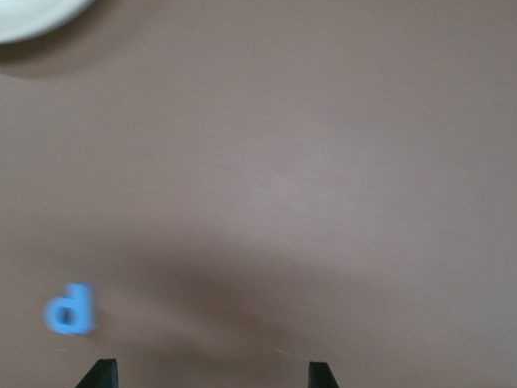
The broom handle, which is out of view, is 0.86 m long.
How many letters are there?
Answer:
There is one letter.
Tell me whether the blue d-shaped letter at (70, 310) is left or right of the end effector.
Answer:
left
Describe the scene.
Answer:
A plain brownish surface fills most of the view, with a small blue letter d at the lower left. Part of a white rounded object shows in the top left corner, and two dark gripper tips are at the bottom edge. A soft shadow falls across the lower part of the surface.
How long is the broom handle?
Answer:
The broom handle is 0.86 m long.
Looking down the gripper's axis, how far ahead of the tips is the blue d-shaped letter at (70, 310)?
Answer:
about 9.6 centimetres
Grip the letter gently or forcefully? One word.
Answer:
Gently
